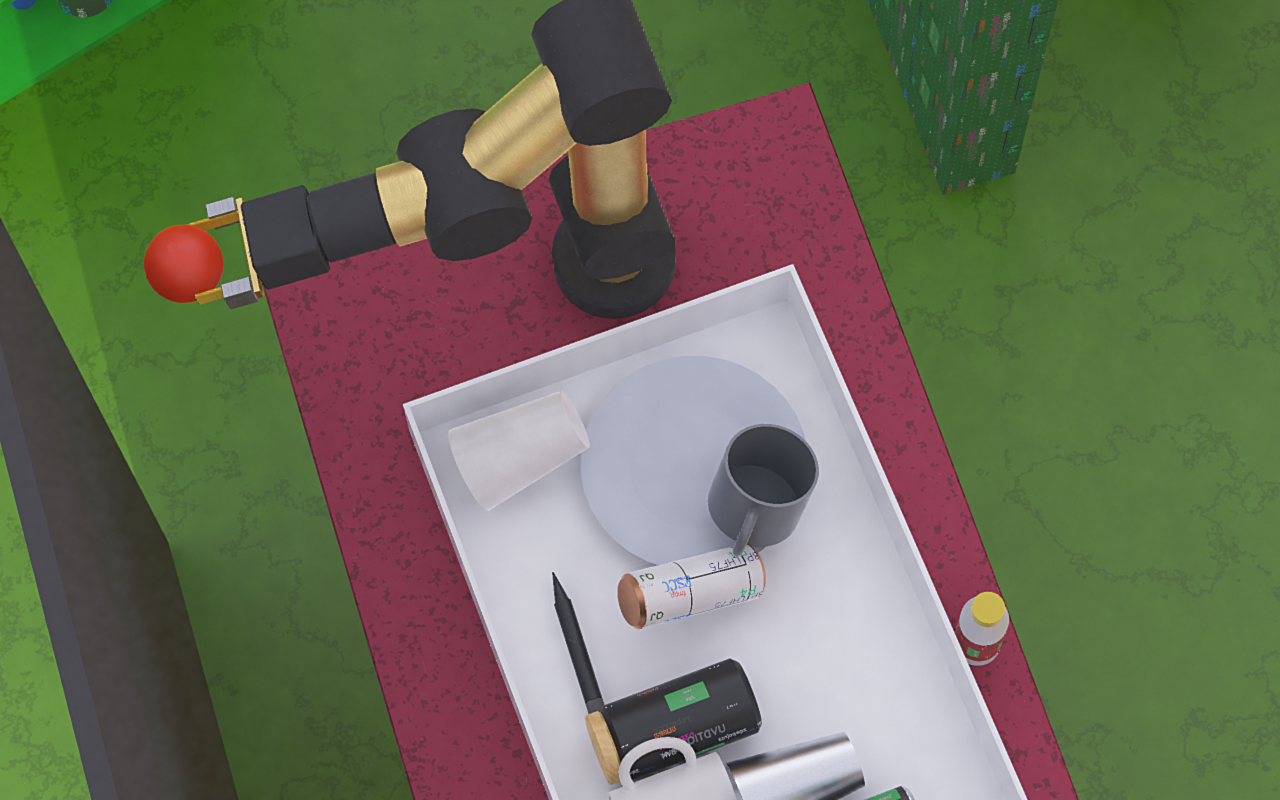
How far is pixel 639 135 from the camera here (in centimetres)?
265.9

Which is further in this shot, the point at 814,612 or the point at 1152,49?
the point at 1152,49

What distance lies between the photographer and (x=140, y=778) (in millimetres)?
2544

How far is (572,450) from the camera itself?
2.816 m

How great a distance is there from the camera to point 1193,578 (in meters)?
3.679

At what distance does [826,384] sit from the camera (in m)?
2.910

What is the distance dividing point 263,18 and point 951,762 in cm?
165.7

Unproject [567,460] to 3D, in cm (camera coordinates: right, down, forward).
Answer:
(-6.9, 5.7, 283.1)

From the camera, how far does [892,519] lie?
9.266ft

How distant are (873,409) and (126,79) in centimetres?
143.6

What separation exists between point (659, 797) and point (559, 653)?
0.633ft

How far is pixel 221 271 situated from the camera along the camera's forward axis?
2636mm

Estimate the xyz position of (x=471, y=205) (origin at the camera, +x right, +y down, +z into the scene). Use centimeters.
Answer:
(-14.5, -16.8, 257.5)

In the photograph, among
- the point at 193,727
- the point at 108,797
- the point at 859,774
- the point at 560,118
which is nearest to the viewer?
the point at 108,797

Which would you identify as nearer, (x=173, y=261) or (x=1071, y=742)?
(x=173, y=261)

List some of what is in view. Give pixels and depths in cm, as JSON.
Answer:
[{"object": "cup", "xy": [799, 771], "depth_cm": 271.1}, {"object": "mug", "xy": [762, 486], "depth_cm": 285.4}]

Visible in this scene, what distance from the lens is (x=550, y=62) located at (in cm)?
255.1

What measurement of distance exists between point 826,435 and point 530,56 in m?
1.197
